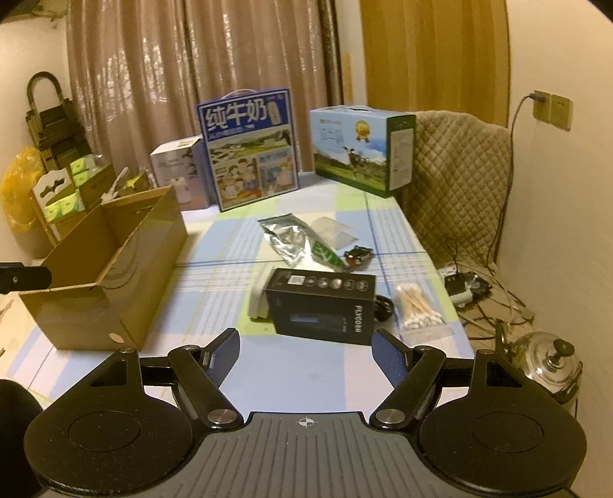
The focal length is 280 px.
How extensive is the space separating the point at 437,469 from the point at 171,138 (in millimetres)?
1985

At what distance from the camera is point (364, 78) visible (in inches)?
27.69

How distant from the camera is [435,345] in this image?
32.9 cm

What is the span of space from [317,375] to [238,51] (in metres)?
1.691

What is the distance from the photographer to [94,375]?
0.062m

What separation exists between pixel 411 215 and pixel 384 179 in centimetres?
25.0

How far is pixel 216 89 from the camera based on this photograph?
4.666 ft

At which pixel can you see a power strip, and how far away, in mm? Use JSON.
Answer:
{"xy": [459, 287], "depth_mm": 748}

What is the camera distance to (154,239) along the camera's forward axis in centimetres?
45.4

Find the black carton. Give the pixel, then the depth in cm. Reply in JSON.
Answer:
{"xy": [322, 303], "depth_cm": 32.1}

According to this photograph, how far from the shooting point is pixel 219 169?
642 millimetres

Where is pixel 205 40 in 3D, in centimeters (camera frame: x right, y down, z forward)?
(-58.7, -130.8, 121.4)

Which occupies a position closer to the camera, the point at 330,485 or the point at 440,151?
the point at 330,485

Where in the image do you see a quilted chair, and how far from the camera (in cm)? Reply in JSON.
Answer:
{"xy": [459, 172], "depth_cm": 77.9}

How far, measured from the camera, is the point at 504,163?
29.15 inches

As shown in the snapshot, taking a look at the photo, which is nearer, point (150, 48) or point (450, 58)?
point (450, 58)

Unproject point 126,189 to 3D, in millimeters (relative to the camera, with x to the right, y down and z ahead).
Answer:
(-880, -368, 1173)

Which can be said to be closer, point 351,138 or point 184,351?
point 184,351

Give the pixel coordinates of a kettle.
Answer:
(548,364)

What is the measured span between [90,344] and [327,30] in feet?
5.503

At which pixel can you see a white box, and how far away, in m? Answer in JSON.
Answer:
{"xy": [180, 164], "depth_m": 0.655}

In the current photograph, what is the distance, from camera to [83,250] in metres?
0.481
